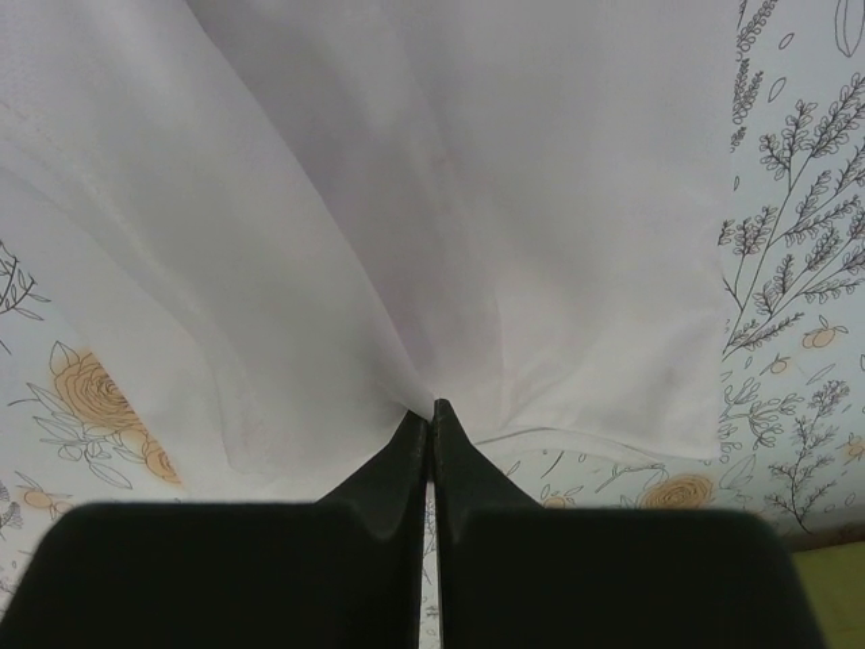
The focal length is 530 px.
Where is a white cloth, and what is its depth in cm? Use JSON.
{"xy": [311, 217], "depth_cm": 16.0}
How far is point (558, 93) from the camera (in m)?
0.154
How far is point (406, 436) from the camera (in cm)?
10.5
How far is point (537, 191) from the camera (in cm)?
17.0
